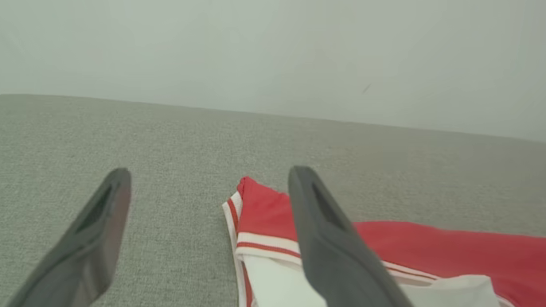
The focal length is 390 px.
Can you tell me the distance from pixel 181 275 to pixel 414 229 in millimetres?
161

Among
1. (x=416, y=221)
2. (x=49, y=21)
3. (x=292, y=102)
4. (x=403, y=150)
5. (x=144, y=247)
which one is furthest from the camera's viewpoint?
(x=292, y=102)

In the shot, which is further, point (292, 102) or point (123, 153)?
point (292, 102)

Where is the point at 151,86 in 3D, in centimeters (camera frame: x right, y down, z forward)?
(-19.4, -10.9, 60.0)

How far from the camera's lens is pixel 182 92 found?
2.015 ft

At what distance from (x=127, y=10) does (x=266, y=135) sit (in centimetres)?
31.0

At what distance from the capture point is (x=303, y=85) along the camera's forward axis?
0.645m

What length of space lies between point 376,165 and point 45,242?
29.9 cm

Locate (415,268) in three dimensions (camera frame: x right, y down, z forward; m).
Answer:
(0.087, 0.071, 0.249)

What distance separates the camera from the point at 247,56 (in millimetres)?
607

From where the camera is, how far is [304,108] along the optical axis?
664mm

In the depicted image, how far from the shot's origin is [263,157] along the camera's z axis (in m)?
0.362

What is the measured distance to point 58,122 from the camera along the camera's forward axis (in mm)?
370

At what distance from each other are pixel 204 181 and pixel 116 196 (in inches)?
8.73

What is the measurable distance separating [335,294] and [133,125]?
0.349 meters

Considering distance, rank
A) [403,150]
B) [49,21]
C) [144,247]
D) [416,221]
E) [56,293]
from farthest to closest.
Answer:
[49,21] > [403,150] > [416,221] > [144,247] > [56,293]

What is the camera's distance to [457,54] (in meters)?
0.662

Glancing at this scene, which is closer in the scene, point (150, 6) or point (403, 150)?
point (403, 150)

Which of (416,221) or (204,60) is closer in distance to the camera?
(416,221)

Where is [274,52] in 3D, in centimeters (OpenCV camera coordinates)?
(0.0, -15.7, 61.1)

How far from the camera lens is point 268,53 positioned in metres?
0.610

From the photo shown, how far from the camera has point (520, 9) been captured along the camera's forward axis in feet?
2.110

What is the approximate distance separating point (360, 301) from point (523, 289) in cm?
23.7
